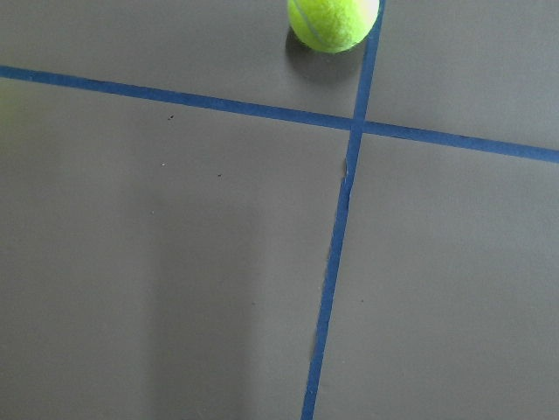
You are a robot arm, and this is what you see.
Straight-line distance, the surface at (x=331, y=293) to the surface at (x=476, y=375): 14.3 cm.
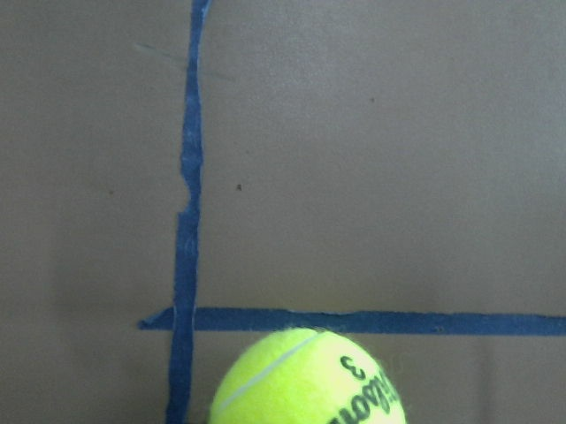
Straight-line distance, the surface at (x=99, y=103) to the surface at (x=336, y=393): 15.4 cm.
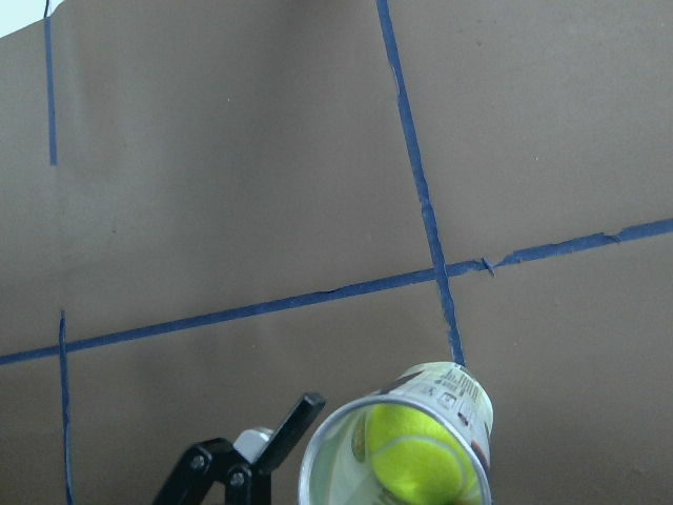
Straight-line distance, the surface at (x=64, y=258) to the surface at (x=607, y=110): 54.6 cm.
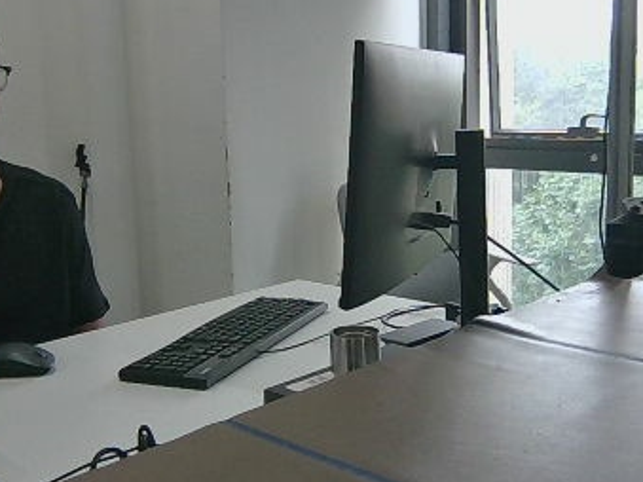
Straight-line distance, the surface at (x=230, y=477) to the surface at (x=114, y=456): 21.2 cm.
